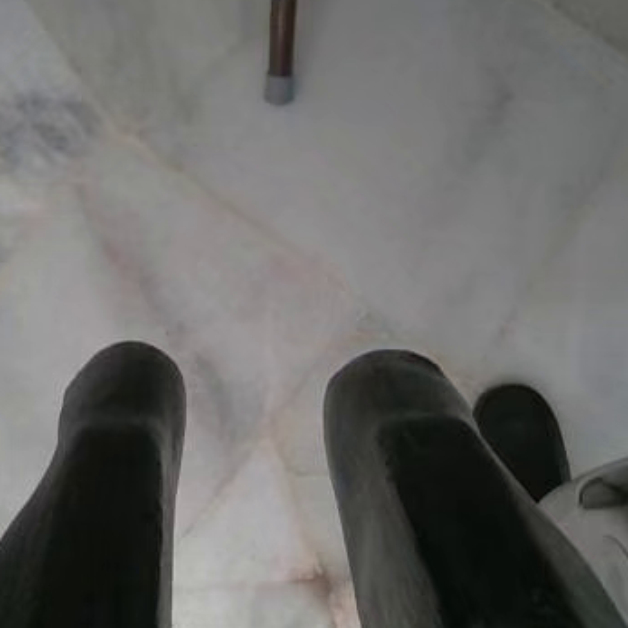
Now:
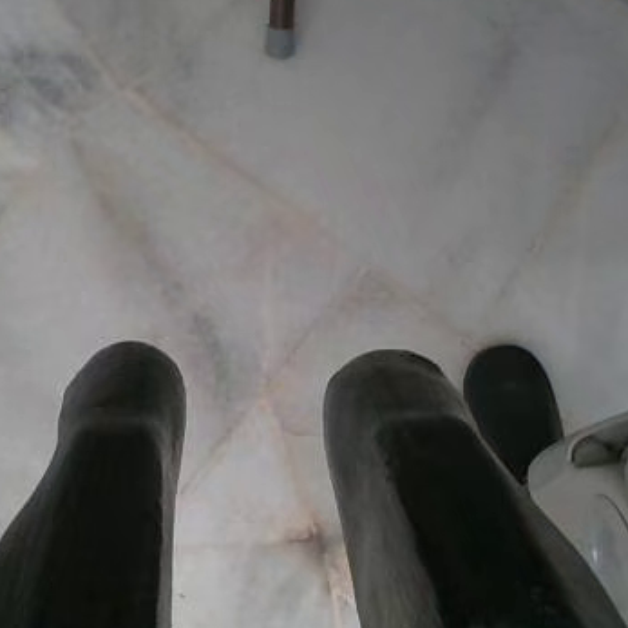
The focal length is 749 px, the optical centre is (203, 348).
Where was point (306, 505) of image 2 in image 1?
[311, 545]
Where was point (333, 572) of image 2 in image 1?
[339, 612]
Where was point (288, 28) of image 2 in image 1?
[287, 75]
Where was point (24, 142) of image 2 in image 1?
[28, 186]
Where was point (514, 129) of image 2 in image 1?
[511, 172]
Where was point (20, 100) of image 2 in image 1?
[24, 146]
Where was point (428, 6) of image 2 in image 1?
[423, 52]
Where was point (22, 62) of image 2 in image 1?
[26, 108]
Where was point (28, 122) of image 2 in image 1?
[31, 167]
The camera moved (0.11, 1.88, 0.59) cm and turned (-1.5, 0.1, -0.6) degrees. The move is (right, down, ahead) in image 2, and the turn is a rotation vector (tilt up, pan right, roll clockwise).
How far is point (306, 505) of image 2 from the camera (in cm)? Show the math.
In image 1: (311, 545)
Lens distortion: small
Corrected for the turn = (311, 545) rotated by (1.5, -0.1, 0.6) degrees = (307, 525)
Shift in y = 525 - 505 = 20 px
Pixels from centre = 525 - 348 = 177 px
Depth = (focal length * move down - pixels from centre * move ahead) / shift = (749 * 1.88 - 177 * 0.59) / 20 = (1408.12 - 104.43) / 20 = 1303.69 / 20 = 65.2 cm
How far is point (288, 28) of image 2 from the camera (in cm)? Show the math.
In image 1: (287, 75)
Lens distortion: small
Corrected for the turn = (287, 75) rotated by (1.5, -0.1, 0.6) degrees = (289, 54)
Shift in y = 54 - 28 = 26 px
Pixels from centre = 54 - 348 = -294 px
Depth = (focal length * move down - pixels from centre * move ahead) / shift = (749 * 1.88 - (-294) * 0.59) / 26 = (1408.12 - (-173.46)) / 26 = 1581.58 / 26 = 60.8 cm
